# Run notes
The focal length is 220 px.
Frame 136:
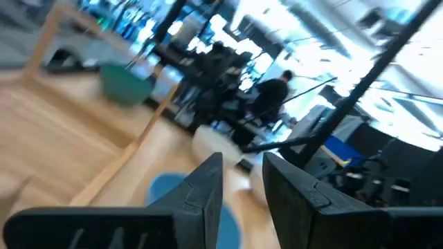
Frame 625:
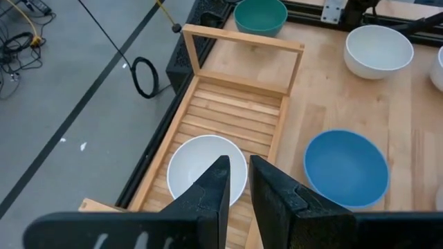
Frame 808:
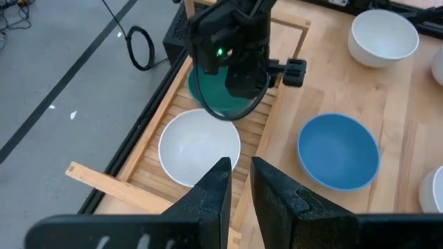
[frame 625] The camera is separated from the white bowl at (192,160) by 46.2 centimetres.
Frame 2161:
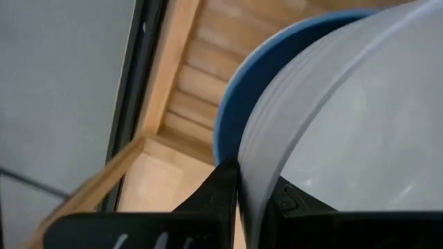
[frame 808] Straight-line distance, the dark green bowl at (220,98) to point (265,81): 15.0 centimetres.
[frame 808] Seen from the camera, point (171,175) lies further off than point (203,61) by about 9.0 centimetres.
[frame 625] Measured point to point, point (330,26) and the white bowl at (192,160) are 57.4 centimetres apart.
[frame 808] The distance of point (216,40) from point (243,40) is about 4.9 centimetres.
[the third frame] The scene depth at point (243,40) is 30.4 centimetres.
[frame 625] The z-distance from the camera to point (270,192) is 7.6 centimetres.
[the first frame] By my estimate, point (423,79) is 347.4 centimetres from the camera.
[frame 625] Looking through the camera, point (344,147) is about 46.3 centimetres away.
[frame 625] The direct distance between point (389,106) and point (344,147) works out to 19.0 centimetres.
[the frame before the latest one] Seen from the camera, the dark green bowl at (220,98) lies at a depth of 46.3 centimetres.
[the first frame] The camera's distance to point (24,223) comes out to 3.4 centimetres.
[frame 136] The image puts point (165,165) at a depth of 49.9 centimetres.
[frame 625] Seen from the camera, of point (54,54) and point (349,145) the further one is point (54,54).
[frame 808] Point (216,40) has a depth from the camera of 27.4 centimetres.
